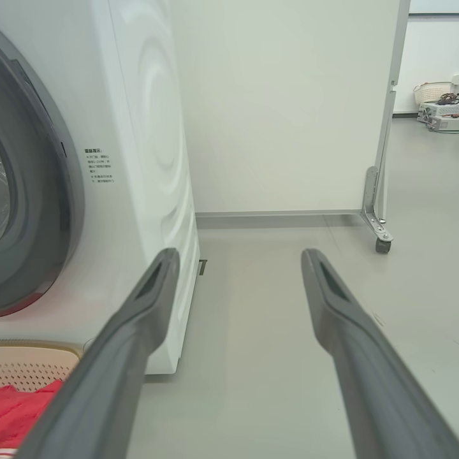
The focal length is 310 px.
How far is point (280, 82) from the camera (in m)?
0.898
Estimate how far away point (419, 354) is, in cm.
62.0
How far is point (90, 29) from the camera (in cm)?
33.1
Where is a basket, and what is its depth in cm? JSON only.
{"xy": [428, 91], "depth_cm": 291.9}
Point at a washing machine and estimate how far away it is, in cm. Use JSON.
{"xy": [14, 128], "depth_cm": 36.2}
